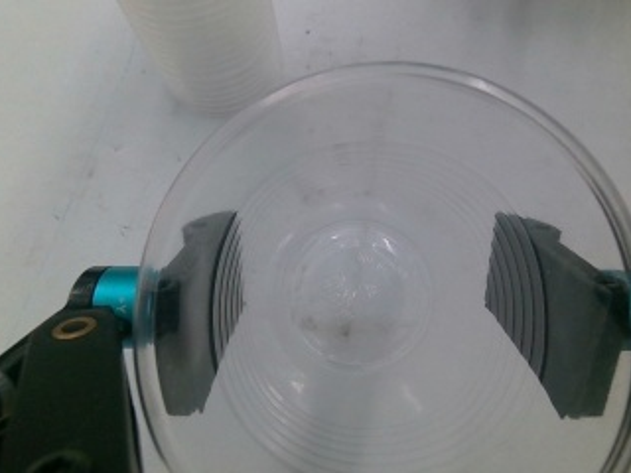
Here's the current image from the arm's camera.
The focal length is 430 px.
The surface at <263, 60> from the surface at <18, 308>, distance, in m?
0.175 m.

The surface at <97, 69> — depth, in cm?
25.8 cm.

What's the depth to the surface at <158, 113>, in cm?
24.7 cm.

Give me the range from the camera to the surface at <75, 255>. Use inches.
8.7 in.

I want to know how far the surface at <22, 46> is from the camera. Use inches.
10.5 in.

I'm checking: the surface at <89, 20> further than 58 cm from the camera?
No.

